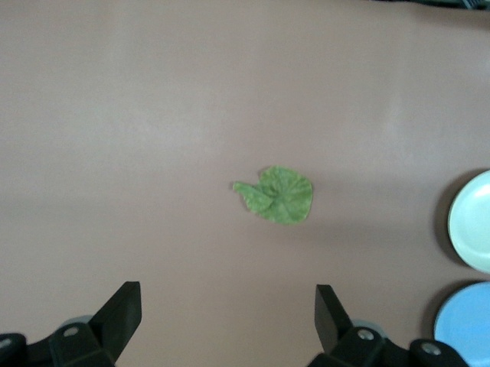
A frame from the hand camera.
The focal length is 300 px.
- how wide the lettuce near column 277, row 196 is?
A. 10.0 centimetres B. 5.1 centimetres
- A. 10.0 centimetres
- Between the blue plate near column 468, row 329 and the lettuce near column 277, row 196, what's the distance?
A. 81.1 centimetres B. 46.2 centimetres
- B. 46.2 centimetres
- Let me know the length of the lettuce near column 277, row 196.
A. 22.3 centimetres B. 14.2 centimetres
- B. 14.2 centimetres
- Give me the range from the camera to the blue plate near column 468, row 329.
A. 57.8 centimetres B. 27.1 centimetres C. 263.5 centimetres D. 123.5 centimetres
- A. 57.8 centimetres
